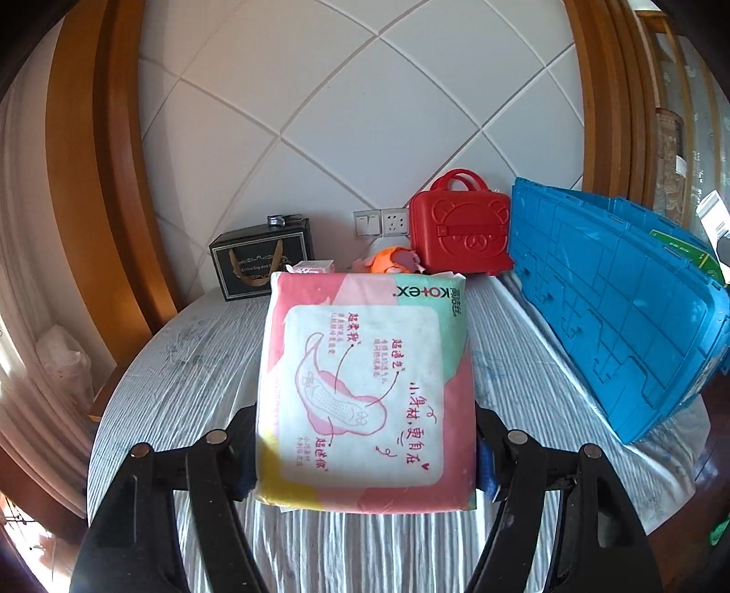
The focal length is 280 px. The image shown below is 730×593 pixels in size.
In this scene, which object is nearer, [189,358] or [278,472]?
[278,472]

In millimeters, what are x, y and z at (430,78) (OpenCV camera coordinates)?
(189, -661, 588)

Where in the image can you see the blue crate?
(612, 301)

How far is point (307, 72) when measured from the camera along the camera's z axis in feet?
1.813

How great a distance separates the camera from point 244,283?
2.413ft

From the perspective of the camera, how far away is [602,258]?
0.299 meters

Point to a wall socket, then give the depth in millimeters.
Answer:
(381, 221), 804 millimeters

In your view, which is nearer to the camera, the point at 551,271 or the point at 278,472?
the point at 278,472

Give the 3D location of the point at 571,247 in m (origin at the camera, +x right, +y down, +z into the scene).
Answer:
(0.354, -0.105, 0.374)

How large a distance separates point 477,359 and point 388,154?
0.593 meters

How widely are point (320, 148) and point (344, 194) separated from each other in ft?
0.508

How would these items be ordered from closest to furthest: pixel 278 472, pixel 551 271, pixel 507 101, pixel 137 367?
1. pixel 278 472
2. pixel 551 271
3. pixel 137 367
4. pixel 507 101

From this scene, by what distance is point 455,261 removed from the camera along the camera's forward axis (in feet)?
2.231

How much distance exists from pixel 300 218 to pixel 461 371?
738 mm

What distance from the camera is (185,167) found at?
0.635 metres

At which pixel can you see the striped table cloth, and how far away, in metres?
(191, 365), 0.527 metres

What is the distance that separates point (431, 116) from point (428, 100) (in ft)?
0.170

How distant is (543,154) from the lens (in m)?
0.719

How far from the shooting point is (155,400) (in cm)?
43.6

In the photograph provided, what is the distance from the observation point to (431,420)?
7.9cm
